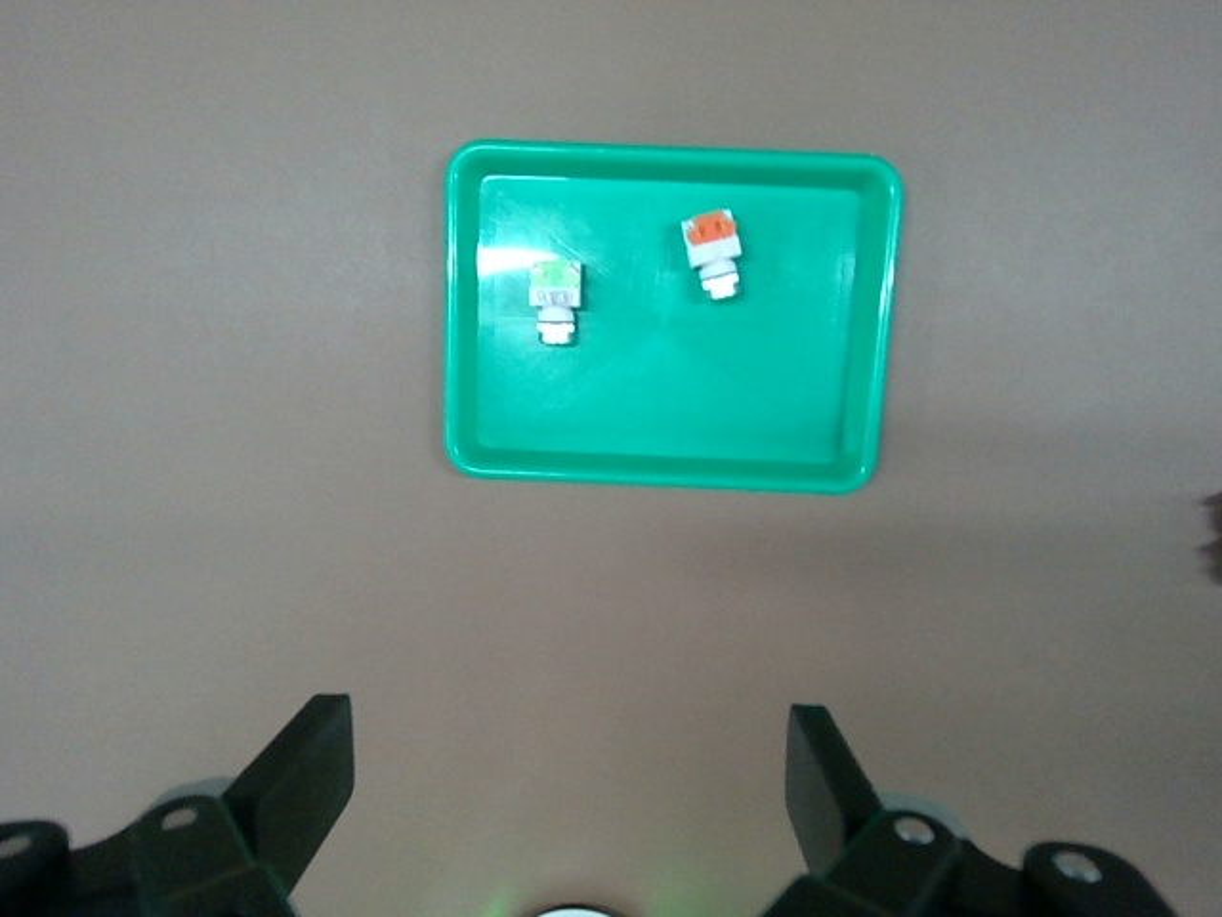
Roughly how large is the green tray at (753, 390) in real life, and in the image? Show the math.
Actual size ≈ 33.5 cm
Opposite edges: (448, 308), (888, 325)
Size in the image = √((888 - 448)² + (325 - 308)²) = 440 px
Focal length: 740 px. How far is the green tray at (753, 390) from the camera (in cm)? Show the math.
Distance from the camera = focal length · actual size / size in the image = 740 · 33.5 / 440 = 56.3 cm
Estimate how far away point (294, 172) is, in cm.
56.6
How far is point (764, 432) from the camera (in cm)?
59.7
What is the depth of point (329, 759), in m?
0.14
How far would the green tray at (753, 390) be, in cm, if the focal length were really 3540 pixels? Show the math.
Distance from the camera = focal length · actual size / size in the image = 3540 · 33.5 / 440 = 269.5 cm
